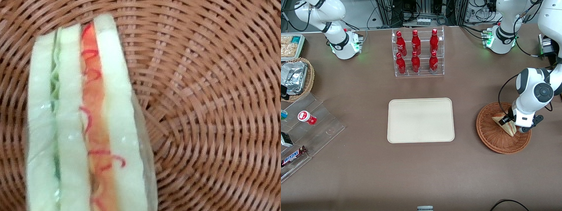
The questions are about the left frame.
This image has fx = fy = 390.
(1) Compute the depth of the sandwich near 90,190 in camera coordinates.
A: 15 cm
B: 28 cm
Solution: A
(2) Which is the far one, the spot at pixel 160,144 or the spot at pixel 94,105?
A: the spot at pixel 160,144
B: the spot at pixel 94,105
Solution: A
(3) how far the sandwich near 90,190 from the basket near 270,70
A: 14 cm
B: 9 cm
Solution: A
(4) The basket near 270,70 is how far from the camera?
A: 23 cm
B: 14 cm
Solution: A
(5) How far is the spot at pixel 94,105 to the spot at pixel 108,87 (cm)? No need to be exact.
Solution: 1 cm.
